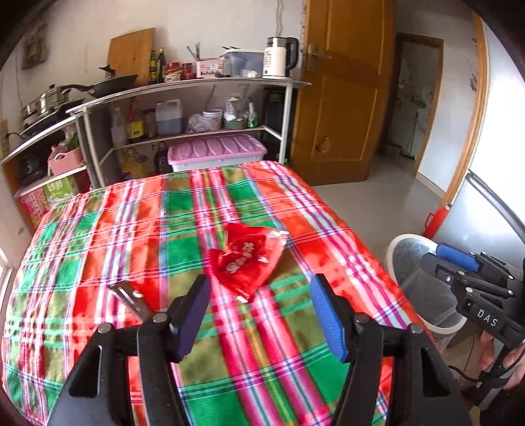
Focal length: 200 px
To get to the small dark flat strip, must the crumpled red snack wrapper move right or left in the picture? left
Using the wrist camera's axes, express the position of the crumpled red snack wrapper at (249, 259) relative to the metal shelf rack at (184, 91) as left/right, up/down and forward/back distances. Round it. right by 46 cm, down by 87 cm, back by 76 cm
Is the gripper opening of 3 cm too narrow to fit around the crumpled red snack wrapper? yes
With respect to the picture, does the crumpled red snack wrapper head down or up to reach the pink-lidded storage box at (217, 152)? up
